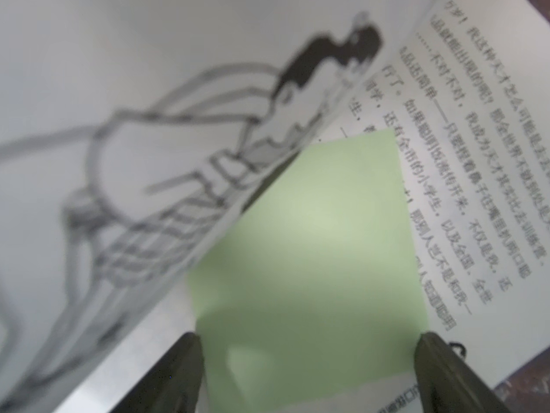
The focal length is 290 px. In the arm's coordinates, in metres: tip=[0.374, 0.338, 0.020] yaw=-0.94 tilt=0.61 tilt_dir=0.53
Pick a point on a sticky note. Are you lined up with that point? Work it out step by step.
Sticky note: pixel (314, 267)
Going straight down, the gripper lands at: (309, 341)
Error right in the picture ≈ 0.002 m
Error up in the picture ≈ 0.023 m
Picture right, in the arm's axes = (cos(yaw), sin(yaw)) = (cos(-0.94), sin(-0.94)) = (0.590, -0.808)
Picture up, in the arm's axes = (-sin(yaw), cos(yaw)) = (0.808, 0.590)
Move = error right * picture right + error up * picture up = 0.002 * (0.590, -0.808) + 0.023 * (0.808, 0.590) = (0.020, 0.012) m
Goal = tip + move = (0.374, 0.338) + (0.020, 0.012) = (0.394, 0.350) m
Distance to move = sqrt(0.020^2 + 0.012^2) = 0.023 m
Lined up (within 0.02 m)? 0.023 >= 0.02, so no
